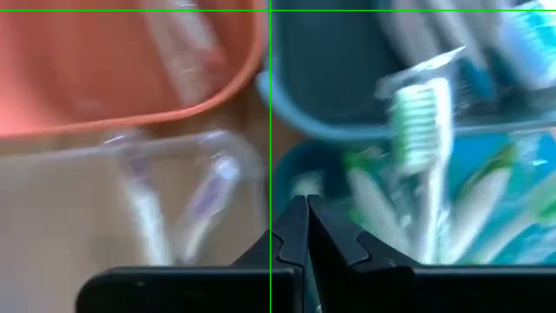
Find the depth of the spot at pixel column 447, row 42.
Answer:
136 mm
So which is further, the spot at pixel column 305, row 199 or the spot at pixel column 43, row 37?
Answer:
The spot at pixel column 43, row 37
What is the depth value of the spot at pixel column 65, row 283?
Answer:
200 mm
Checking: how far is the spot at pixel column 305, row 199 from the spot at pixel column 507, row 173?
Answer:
93 mm
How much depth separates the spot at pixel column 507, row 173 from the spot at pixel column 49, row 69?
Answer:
45 mm
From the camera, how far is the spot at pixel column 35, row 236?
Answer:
197 mm
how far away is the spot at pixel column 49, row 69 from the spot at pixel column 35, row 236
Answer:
118 mm
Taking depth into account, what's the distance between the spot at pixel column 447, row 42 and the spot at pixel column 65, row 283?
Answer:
286 mm
